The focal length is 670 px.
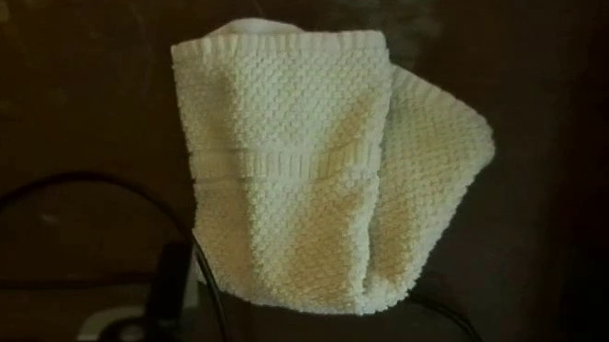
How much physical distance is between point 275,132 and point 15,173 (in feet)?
0.560

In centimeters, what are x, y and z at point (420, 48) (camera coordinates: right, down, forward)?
(6.2, -6.7, 37.2)

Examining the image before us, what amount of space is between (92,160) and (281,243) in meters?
0.132

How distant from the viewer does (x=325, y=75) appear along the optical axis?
336 millimetres

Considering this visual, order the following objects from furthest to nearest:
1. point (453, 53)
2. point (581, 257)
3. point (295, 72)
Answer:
point (453, 53) > point (295, 72) > point (581, 257)

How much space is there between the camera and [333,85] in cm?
33.7

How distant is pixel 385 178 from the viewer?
0.345m

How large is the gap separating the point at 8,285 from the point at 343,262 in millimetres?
214

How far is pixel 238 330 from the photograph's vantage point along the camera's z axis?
399 millimetres

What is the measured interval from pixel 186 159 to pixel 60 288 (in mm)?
112

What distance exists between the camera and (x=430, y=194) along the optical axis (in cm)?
34.0

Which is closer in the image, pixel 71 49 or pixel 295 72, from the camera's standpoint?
pixel 295 72

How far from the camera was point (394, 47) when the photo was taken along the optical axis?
1.223 ft

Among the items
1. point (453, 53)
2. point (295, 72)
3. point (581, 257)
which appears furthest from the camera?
point (453, 53)

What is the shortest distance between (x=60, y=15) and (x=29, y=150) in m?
0.082

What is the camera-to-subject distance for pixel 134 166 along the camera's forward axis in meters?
0.388

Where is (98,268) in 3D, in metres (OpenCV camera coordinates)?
(-0.124, 0.059, 0.397)

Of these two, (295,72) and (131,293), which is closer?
(295,72)

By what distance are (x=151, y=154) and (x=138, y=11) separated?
0.081 m

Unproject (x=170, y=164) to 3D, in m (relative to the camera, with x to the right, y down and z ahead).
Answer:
(-0.078, -0.004, 0.387)

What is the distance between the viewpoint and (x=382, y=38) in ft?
1.133

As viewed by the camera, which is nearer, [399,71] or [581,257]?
[581,257]

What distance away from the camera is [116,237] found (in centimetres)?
39.4
